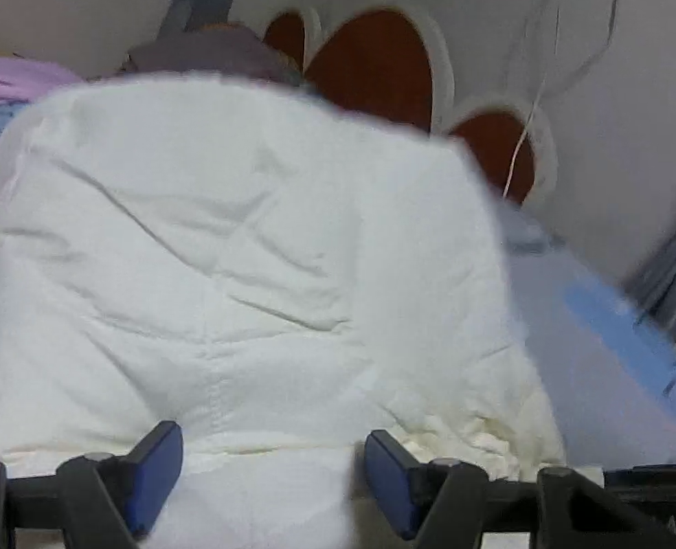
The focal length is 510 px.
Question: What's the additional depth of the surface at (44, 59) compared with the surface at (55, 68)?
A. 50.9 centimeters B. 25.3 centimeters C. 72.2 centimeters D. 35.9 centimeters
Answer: C.

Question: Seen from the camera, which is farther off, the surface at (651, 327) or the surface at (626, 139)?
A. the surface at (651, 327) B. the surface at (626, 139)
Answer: B.

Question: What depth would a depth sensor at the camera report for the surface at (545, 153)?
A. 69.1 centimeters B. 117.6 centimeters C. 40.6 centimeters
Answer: B.

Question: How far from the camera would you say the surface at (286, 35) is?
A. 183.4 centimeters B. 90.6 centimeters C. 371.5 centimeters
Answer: A.

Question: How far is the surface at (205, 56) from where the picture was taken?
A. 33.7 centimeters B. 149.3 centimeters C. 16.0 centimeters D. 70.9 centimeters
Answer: B.

